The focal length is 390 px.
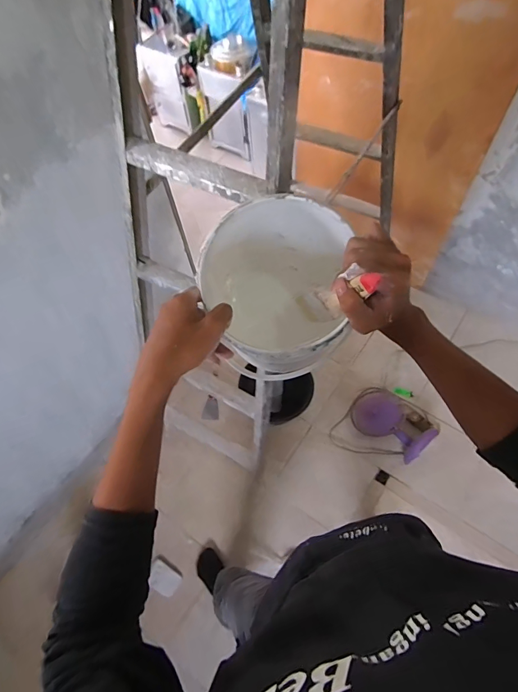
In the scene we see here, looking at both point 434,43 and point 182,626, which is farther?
point 182,626

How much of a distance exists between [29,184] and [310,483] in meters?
1.21

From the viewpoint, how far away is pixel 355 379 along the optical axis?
1628 millimetres

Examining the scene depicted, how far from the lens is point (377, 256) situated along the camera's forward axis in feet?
1.25

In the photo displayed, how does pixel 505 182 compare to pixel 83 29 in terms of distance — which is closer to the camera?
pixel 83 29

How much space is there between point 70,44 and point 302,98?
0.90 meters

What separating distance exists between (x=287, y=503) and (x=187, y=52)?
7.255 ft

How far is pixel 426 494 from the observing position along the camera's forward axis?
1.35 meters

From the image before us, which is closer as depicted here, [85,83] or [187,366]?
[187,366]

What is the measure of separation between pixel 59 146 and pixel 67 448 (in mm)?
916

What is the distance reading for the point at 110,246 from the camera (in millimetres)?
1064

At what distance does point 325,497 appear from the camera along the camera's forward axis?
4.561 ft

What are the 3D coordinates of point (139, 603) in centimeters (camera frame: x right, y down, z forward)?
(-11.1, 23.9, 36.5)

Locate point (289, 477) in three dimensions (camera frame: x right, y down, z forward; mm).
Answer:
(110, 473, 1417)

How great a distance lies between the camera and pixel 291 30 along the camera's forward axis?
0.49 meters

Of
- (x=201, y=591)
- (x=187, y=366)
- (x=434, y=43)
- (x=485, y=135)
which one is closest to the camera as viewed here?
(x=187, y=366)

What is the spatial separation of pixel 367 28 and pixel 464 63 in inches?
11.19

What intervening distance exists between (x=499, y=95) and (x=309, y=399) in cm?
108.6

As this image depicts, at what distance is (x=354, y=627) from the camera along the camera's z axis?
0.30 m

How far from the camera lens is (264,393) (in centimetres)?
101.5

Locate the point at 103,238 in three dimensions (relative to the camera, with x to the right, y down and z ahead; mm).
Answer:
(-408, -281, 1033)

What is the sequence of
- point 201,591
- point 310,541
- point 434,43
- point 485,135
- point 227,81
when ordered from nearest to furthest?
point 310,541, point 434,43, point 485,135, point 201,591, point 227,81

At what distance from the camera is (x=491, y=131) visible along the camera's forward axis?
1.18 metres
